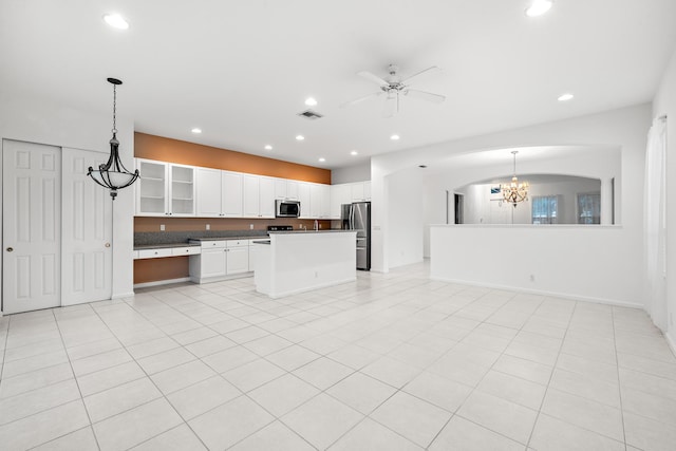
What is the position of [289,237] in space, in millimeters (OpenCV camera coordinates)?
(-824, 199, 5176)

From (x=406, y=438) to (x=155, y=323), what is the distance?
3.26 m

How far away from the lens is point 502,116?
476 cm

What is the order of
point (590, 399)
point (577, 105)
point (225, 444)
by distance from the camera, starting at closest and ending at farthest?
point (225, 444) → point (590, 399) → point (577, 105)

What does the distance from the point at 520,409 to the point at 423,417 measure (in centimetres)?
67

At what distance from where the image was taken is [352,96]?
159 inches

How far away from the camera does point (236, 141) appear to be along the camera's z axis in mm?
6242

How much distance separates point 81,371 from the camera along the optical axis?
99.7 inches

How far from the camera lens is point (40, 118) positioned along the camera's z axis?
4.18 m

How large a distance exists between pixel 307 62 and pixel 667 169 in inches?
155

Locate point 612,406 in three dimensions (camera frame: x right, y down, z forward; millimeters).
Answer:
(1844, 1215, 2031)

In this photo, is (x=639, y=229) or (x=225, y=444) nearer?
(x=225, y=444)

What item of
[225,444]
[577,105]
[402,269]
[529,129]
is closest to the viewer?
[225,444]

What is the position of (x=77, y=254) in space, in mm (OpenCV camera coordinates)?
(-3880, 425, 4500)

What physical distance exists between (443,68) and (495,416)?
3.24m

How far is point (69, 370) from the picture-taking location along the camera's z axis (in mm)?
2553

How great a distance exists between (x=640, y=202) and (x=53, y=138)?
8402 millimetres

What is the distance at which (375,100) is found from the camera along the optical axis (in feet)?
13.8

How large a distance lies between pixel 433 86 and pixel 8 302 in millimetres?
6192

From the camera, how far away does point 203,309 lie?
425 centimetres

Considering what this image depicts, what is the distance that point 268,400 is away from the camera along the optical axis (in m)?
2.09

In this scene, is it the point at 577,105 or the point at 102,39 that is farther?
the point at 577,105
